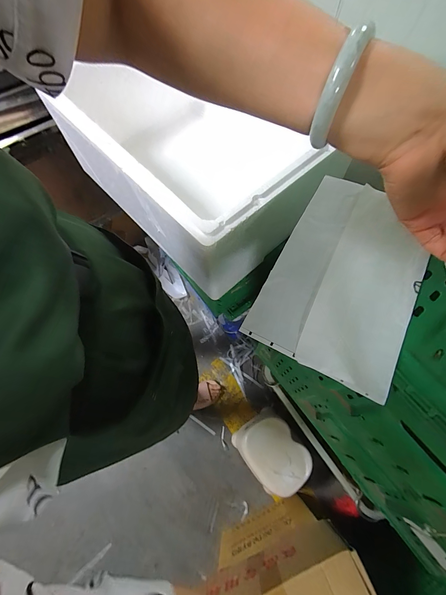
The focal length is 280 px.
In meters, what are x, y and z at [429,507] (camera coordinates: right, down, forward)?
(0.303, 0.309, 0.404)

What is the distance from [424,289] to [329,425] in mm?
392

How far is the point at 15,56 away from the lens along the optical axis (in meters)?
0.199

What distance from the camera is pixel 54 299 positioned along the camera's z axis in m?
0.222

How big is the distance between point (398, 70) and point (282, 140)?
0.486 m

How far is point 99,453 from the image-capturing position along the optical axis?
0.401m

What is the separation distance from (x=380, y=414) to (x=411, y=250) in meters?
0.225

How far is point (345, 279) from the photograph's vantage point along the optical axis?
347mm

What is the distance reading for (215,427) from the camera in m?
1.219

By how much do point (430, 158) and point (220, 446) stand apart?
125.0 centimetres

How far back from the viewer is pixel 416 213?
0.717 feet

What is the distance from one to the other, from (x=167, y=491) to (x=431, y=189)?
1.334 meters

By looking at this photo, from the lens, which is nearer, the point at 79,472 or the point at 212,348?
the point at 79,472

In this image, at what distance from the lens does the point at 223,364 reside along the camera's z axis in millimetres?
1318

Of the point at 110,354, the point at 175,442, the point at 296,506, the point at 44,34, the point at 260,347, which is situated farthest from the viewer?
the point at 175,442

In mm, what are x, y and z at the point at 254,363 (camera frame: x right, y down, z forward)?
(147, 314, 1320)

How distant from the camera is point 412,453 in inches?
14.73

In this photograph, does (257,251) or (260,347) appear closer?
(257,251)

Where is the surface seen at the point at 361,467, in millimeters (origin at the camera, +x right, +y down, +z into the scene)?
(289, 358, 579)

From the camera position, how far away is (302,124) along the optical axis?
0.682ft

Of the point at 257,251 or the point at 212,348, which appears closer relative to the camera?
the point at 257,251

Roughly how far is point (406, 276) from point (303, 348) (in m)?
0.161

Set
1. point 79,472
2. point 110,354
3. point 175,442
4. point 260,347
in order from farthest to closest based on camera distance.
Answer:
point 175,442 → point 260,347 → point 79,472 → point 110,354
